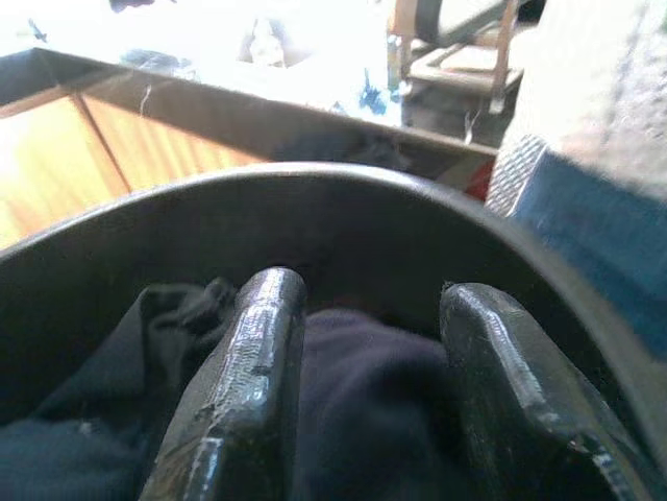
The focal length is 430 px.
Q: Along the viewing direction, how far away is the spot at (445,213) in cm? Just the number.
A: 19
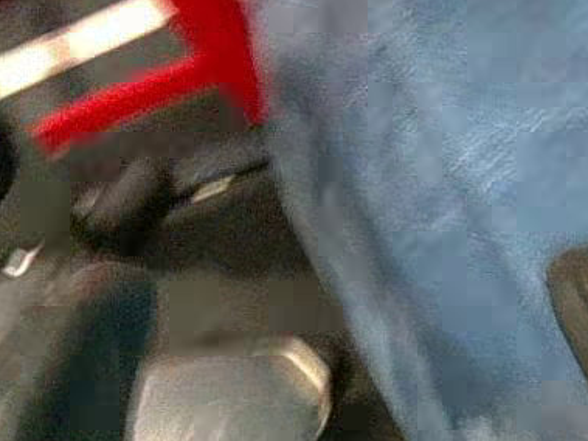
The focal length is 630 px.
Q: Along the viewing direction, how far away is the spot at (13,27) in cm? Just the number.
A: 95
